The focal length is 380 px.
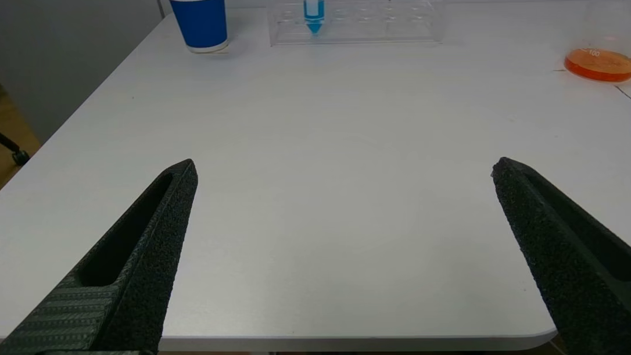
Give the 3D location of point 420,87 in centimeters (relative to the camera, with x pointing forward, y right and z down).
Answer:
(43.5, 12.2, -10.5)

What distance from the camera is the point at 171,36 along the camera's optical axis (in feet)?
1.944

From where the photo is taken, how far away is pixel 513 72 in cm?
45.4

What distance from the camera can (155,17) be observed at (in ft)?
2.413

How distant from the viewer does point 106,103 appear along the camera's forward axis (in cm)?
44.0

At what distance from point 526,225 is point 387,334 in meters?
0.139

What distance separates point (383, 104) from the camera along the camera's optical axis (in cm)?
41.1

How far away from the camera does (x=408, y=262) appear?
25.4cm

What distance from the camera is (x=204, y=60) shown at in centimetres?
51.7

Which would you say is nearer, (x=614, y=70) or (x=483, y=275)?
(x=483, y=275)

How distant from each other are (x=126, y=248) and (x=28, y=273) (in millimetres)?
243

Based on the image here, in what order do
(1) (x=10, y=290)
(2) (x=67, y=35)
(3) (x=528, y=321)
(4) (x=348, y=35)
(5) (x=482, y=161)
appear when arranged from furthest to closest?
(2) (x=67, y=35), (4) (x=348, y=35), (5) (x=482, y=161), (1) (x=10, y=290), (3) (x=528, y=321)

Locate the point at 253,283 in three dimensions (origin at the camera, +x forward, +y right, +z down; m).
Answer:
(0.247, -0.041, 0.070)

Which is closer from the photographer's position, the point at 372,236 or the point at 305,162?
the point at 372,236

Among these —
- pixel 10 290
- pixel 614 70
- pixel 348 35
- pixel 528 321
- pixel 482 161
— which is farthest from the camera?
pixel 348 35

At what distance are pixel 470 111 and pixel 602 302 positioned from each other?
351 mm

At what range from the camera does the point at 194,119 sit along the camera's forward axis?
40.4 centimetres

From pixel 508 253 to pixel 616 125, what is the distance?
223mm

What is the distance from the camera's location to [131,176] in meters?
0.336

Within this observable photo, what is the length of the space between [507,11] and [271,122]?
49.3 centimetres

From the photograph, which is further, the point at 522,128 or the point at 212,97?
the point at 212,97

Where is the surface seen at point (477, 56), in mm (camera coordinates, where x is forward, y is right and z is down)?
(493, 215, -160)

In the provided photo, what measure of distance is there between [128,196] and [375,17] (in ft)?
1.488
